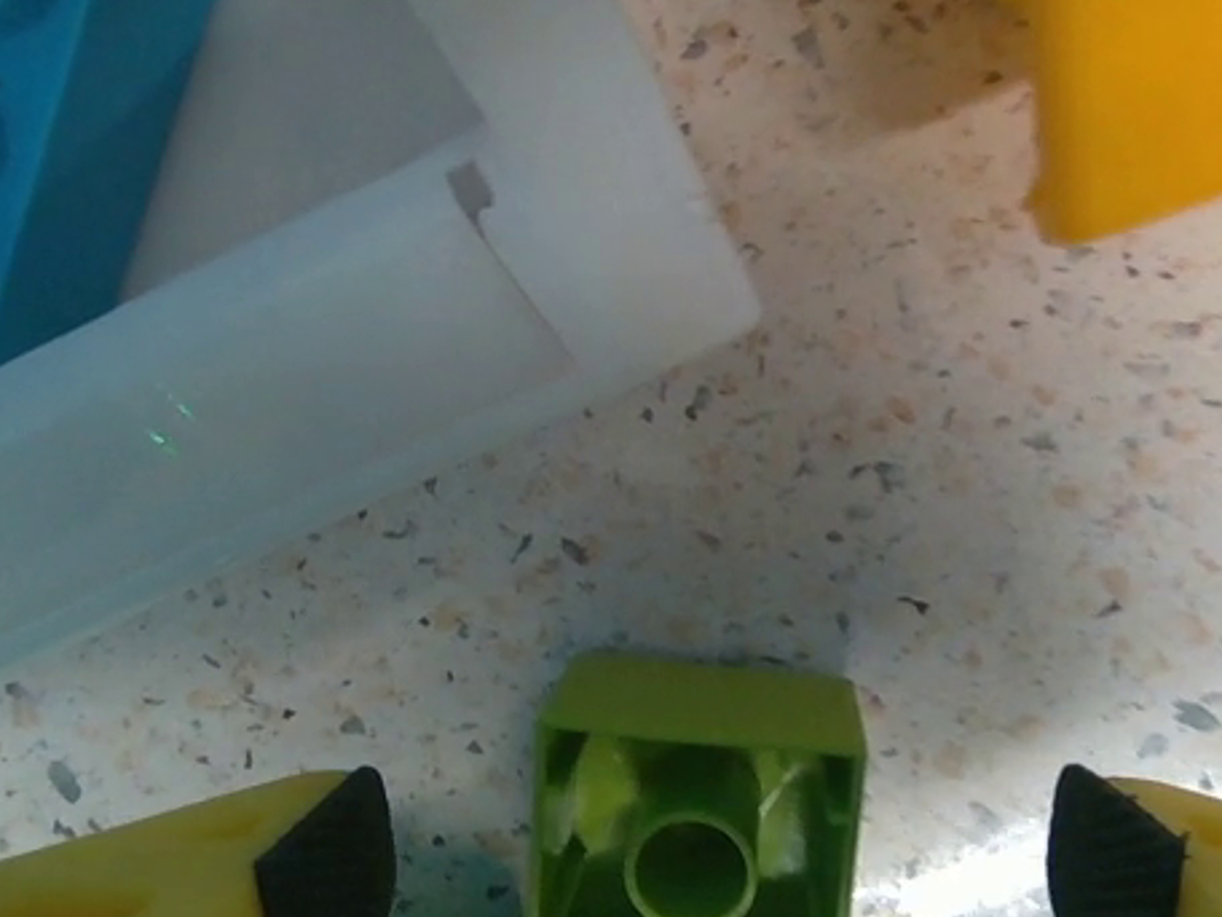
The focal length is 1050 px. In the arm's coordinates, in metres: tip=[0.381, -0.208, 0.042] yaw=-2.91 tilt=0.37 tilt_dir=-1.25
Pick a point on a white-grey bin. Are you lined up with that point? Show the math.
White-grey bin: at (387, 341)
Where the gripper would land: (725, 789)
Error right in the image ≈ -0.025 m
Error up in the image ≈ 0.043 m
Image right, in the arm's axes = (cos(yaw), sin(yaw)) = (cos(-2.91), sin(-2.91)) = (-0.973, -0.230)
Image up, in the arm's axes = (-sin(yaw), cos(yaw)) = (0.230, -0.973)
Move = error right × image right + error up × image up = -0.025 × (-0.973, -0.230) + 0.043 × (0.230, -0.973) = (0.034, -0.036) m
Goal = tip + move = (0.381, -0.208) + (0.034, -0.036) = (0.415, -0.244) m
Distance to move = √(0.034² + (-0.036)²) = 0.050 m
Lined up (within 0.02 m)? 0.050 ≥ 0.02, so no
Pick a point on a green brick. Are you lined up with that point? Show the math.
Green brick: at (695, 878)
Where the gripper would land: (725, 789)
Error right in the image ≈ -0.003 m
Error up in the image ≈ -0.010 m
Image right, in the arm's axes = (cos(yaw), sin(yaw)) = (cos(-2.91), sin(-2.91)) = (-0.973, -0.230)
Image up, in the arm's axes = (-sin(yaw), cos(yaw)) = (0.230, -0.973)
Move = error right × image right + error up × image up = -0.003 × (-0.973, -0.230) + (-0.010) × (0.230, -0.973) = (0.001, 0.010) m
Goal = tip + move = (0.381, -0.208) + (0.001, 0.010) = (0.382, -0.198) m
Distance to move = √(0.001² + 0.010²) = 0.010 m
Lined up (within 0.02 m)? 0.010 < 0.02, so yes
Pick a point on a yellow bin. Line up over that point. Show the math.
Yellow bin: at (1191, 46)
Where the gripper would land: (725, 789)
Error right in the image ≈ 0.032 m
Error up in the image ≈ 0.062 m
Image right, in the arm's axes = (cos(yaw), sin(yaw)) = (cos(-2.91), sin(-2.91)) = (-0.973, -0.230)
Image up, in the arm's axes = (-sin(yaw), cos(yaw)) = (0.230, -0.973)
Move = error right × image right + error up × image up = 0.032 × (-0.973, -0.230) + 0.062 × (0.230, -0.973) = (-0.017, -0.068) m
Goal = tip + move = (0.381, -0.208) + (-0.017, -0.068) = (0.364, -0.276) m
Distance to move = √((-0.017)² + (-0.068)²) = 0.070 m
Already lined up (within 0.02 m)? 0.070 ≥ 0.02, so no
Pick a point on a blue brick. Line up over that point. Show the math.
Blue brick: at (12, 73)
Where the gripper would land: (725, 789)
Error right in the image ≈ -0.065 m
Error up in the image ≈ 0.068 m
Image right, in the arm's axes = (cos(yaw), sin(yaw)) = (cos(-2.91), sin(-2.91)) = (-0.973, -0.230)
Image up, in the arm's axes = (-sin(yaw), cos(yaw)) = (0.230, -0.973)
Move = error right × image right + error up × image up = -0.065 × (-0.973, -0.230) + 0.068 × (0.230, -0.973) = (0.079, -0.051) m
Goal = tip + move = (0.381, -0.208) + (0.079, -0.051) = (0.460, -0.259) m
Distance to move = √(0.079² + (-0.051)²) = 0.094 m
Already lined up (within 0.02 m)? 0.094 ≥ 0.02, so no
